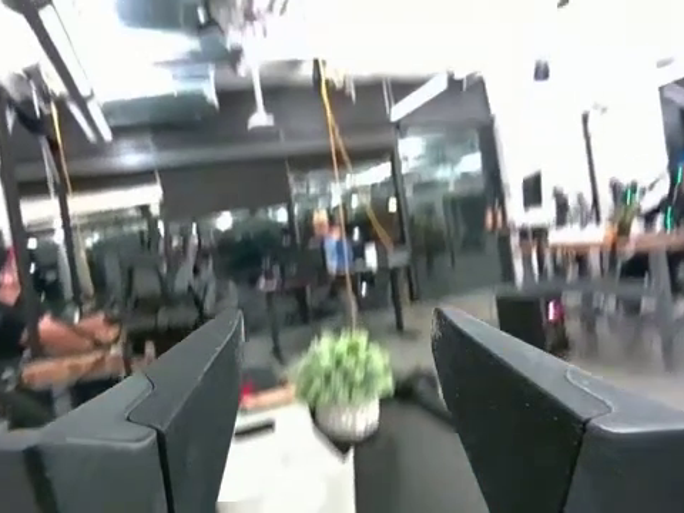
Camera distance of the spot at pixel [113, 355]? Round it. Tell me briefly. Depth: 1.6 meters.
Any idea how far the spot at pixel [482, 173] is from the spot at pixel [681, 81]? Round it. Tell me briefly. Approximately 1.9 meters.
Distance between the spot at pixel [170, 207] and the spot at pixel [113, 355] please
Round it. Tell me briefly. 3.3 meters or so.
